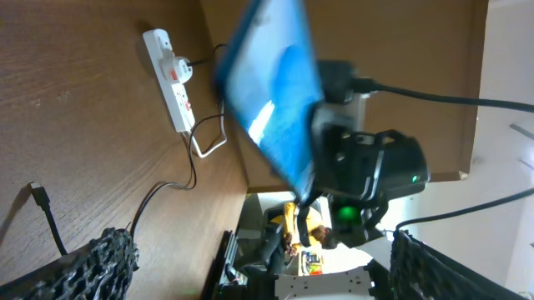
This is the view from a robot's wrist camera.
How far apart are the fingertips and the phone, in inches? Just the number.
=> 2.9
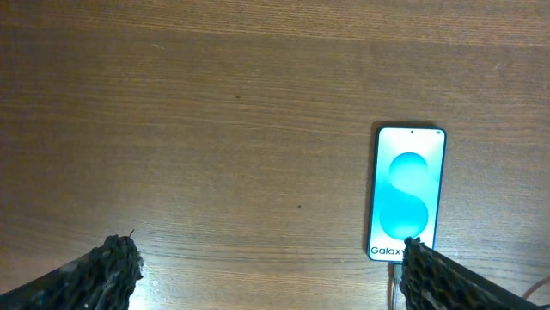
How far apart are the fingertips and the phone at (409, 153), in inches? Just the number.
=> 10.6
